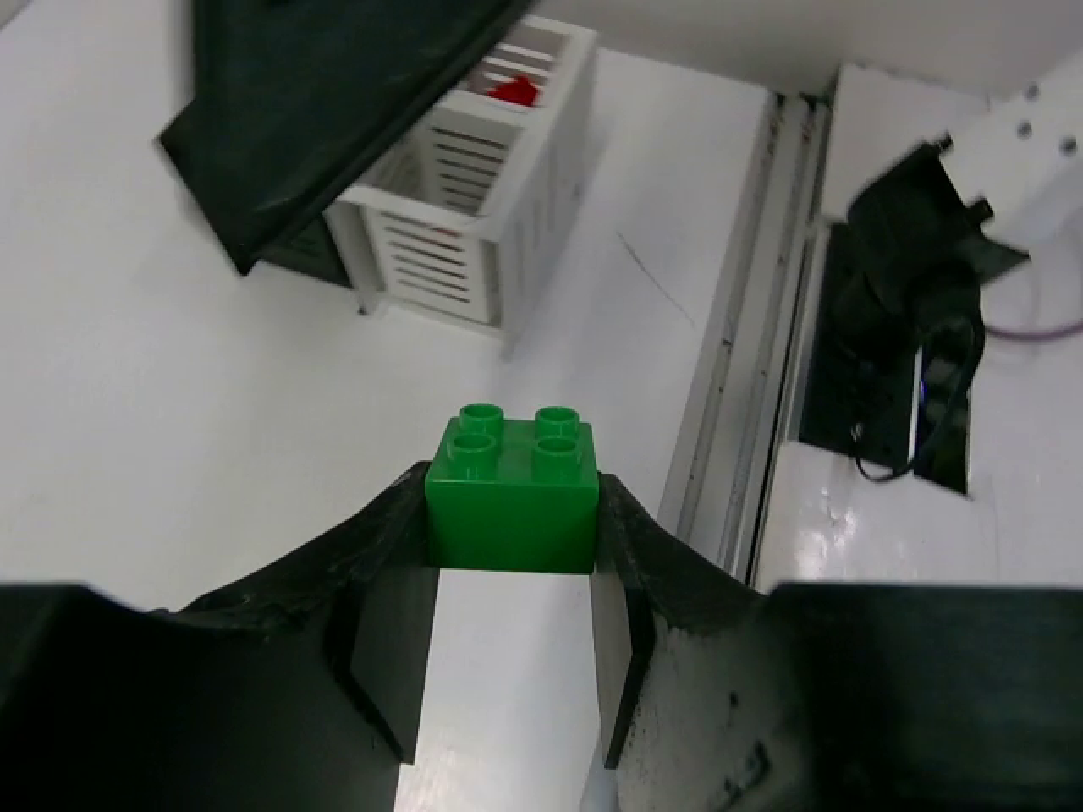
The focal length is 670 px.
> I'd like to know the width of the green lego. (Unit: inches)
1.2
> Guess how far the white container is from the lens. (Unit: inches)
15.7
